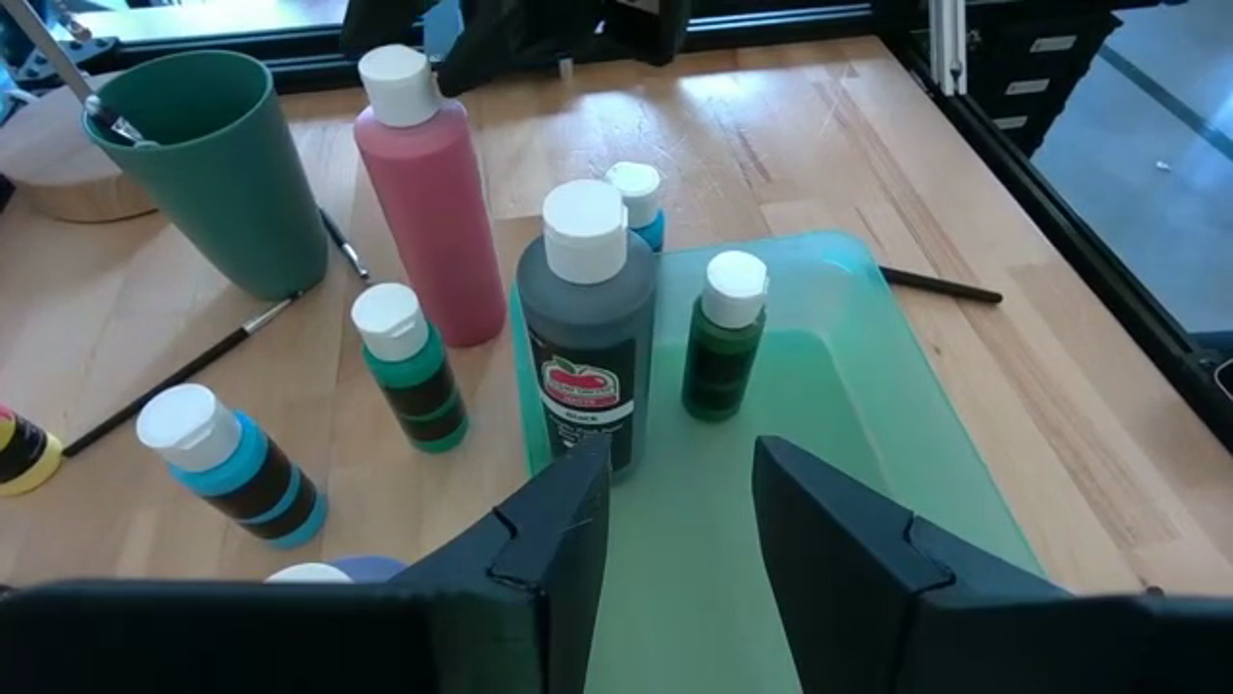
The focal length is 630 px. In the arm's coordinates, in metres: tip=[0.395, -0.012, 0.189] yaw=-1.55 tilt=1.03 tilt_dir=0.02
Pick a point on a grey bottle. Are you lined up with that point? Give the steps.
Grey bottle: at (584, 330)
Spot straight below the gripper: (646, 690)
Gap right in the image ≈ -0.023 m
Gap up in the image ≈ 0.082 m
Image right, in the arm's axes = (cos(yaw), sin(yaw)) = (cos(-1.55), sin(-1.55)) = (0.021, -1.000)
Image up, in the arm's axes = (-sin(yaw), cos(yaw)) = (1.000, 0.021)
Move = gap right × image right + gap up × image up = -0.023 × (0.021, -1.000) + 0.082 × (1.000, 0.021) = (0.082, 0.025) m
Goal = tip + move = (0.395, -0.012) + (0.082, 0.025) = (0.477, 0.013) m
Length of the move = √(0.082² + 0.025²) = 0.086 m
Lined up (within 0.02 m)? 0.086 ≥ 0.02, so no
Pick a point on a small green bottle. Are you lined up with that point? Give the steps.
Small green bottle: at (729, 338)
Spot straight below the gripper: (646, 690)
Gap right in the image ≈ 0.038 m
Gap up in the image ≈ 0.127 m
Image right, in the arm's axes = (cos(yaw), sin(yaw)) = (cos(-1.55), sin(-1.55)) = (0.021, -1.000)
Image up, in the arm's axes = (-sin(yaw), cos(yaw)) = (1.000, 0.021)
Move = gap right × image right + gap up × image up = 0.038 × (0.021, -1.000) + 0.127 × (1.000, 0.021) = (0.128, -0.035) m
Goal = tip + move = (0.395, -0.012) + (0.128, -0.035) = (0.523, -0.047) m
Length of the move = √(0.128² + (-0.035)²) = 0.133 m
Lined up (within 0.02 m)? 0.133 ≥ 0.02, so no
